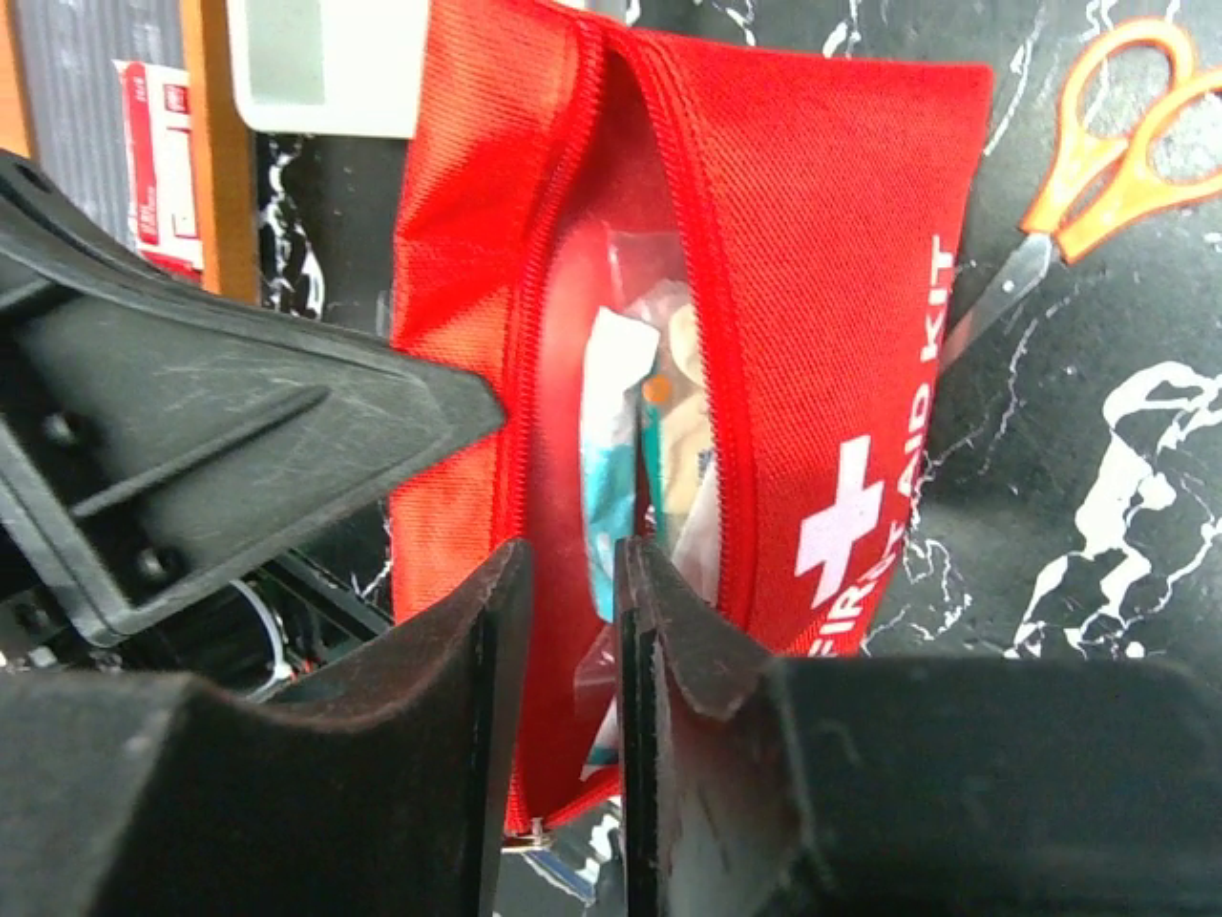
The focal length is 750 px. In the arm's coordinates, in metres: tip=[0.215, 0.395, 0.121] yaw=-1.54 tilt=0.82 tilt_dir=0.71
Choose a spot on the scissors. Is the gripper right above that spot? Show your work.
Scissors: at (1135, 191)
Going straight down, the gripper lands at: (612, 528)
Gap right in the picture: about 0.085 m
Gap up in the picture: about 0.072 m
Picture right, in the arm's axes = (cos(yaw), sin(yaw)) = (cos(-1.54), sin(-1.54)) = (0.031, -1.000)
Picture up, in the arm's axes = (-sin(yaw), cos(yaw)) = (1.000, 0.031)
Move = gap right * picture right + gap up * picture up = 0.085 * (0.031, -1.000) + 0.072 * (1.000, 0.031) = (0.075, -0.083) m
Target = tip + move = (0.215, 0.395) + (0.075, -0.083) = (0.290, 0.312) m
Length of the move = sqrt(0.075^2 + (-0.083)^2) = 0.112 m
Lined up (within 0.02 m)? 0.112 >= 0.02, so no
